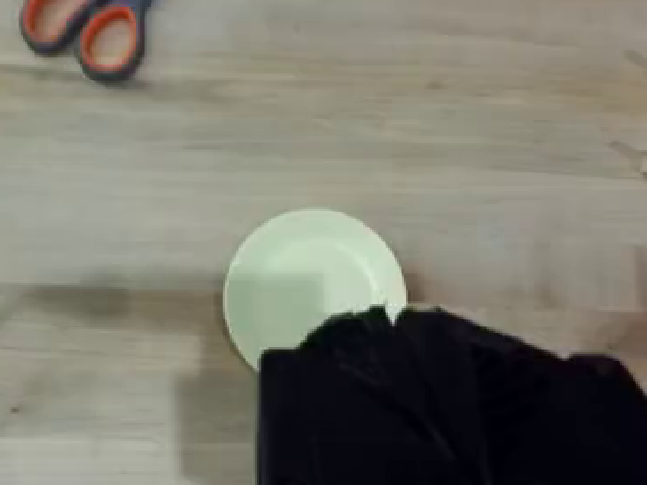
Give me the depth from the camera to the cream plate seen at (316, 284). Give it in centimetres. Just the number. 41.0
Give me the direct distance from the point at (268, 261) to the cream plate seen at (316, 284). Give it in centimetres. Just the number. 3.4
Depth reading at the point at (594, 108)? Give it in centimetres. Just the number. 47.4
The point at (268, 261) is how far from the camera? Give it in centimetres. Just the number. 40.5
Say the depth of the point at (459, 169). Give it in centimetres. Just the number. 44.5
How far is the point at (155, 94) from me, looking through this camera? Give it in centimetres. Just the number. 40.6
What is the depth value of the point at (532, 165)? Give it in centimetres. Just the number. 45.7
